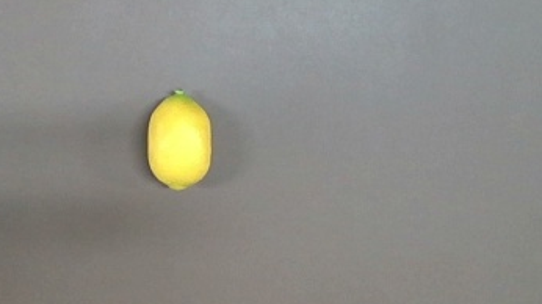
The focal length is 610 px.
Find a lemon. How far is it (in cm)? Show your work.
Location: (182, 140)
Endpoints: (179, 90), (179, 190)
Apparent size = 190 − 90 = 100 px
Real size ≈ 9.3 cm
Depth = focal length × real size ÷ apparent size = 610 × 9.3 ÷ 100 = 56.7 cm
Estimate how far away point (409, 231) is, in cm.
60.5
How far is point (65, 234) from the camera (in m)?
0.612
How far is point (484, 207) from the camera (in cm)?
60.1
